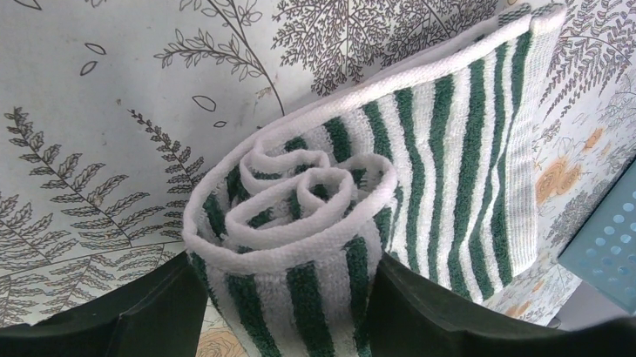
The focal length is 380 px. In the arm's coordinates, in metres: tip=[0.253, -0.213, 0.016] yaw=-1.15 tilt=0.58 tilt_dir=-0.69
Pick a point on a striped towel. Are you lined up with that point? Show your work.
Striped towel: at (335, 211)
Spot straight below the gripper: (283, 248)
Offset right in the picture ≈ -0.003 m
Offset up in the picture ≈ 0.042 m
Picture right, in the arm's axes = (cos(yaw), sin(yaw)) = (cos(-1.15), sin(-1.15)) = (0.408, -0.913)
Picture up, in the arm's axes = (-sin(yaw), cos(yaw)) = (0.913, 0.408)
Move = offset right × picture right + offset up × picture up = -0.003 × (0.408, -0.913) + 0.042 × (0.913, 0.408) = (0.037, 0.020) m
Goal = tip + move = (0.253, -0.213) + (0.037, 0.020) = (0.290, -0.193) m
Distance to move = √(0.037² + 0.020²) = 0.042 m
Lined up (within 0.02 m)? 0.042 ≥ 0.02, so no
